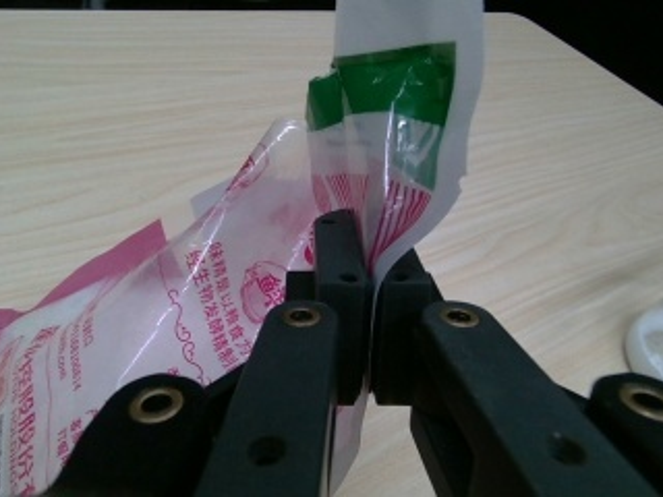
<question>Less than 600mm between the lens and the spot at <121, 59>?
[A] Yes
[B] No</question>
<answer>[A] Yes</answer>
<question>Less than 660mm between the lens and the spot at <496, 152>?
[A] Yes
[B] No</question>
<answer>[A] Yes</answer>
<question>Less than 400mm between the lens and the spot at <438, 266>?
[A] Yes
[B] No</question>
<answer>[A] Yes</answer>
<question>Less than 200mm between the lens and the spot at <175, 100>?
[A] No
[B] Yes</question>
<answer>[A] No</answer>
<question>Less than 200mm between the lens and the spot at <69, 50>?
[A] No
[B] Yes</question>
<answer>[A] No</answer>
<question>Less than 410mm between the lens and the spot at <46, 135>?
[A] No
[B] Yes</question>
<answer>[B] Yes</answer>
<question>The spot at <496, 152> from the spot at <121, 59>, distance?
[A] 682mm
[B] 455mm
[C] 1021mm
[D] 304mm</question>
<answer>[D] 304mm</answer>
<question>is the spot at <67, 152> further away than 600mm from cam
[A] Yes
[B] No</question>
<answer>[B] No</answer>
